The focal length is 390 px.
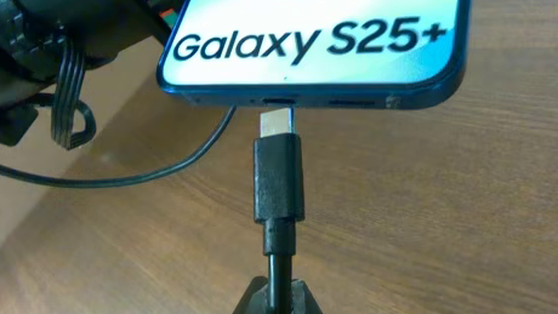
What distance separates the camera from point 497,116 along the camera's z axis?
35.7cm

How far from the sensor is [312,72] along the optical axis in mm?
83

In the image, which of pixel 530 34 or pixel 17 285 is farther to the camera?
pixel 17 285

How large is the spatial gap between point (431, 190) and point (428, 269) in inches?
2.85

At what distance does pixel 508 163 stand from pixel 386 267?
0.135m

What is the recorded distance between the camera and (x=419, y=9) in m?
0.078

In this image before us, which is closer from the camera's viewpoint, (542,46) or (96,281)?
(542,46)

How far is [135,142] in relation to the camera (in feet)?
2.165

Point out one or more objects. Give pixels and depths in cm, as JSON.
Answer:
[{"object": "phone", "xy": [318, 46], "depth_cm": 8.5}, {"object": "charger", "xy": [277, 180], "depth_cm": 9.2}]

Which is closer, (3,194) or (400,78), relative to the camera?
(400,78)

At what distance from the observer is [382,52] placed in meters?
0.078

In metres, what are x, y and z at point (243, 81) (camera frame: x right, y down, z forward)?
(-0.008, -0.017, 0.089)

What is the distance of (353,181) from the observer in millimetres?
392

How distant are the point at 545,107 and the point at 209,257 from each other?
1.162 feet

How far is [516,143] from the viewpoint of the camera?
0.333m

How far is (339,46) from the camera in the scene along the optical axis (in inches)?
3.24

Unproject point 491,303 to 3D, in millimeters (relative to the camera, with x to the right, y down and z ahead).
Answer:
(148, 102, 271)

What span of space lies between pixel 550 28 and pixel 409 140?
0.182 meters
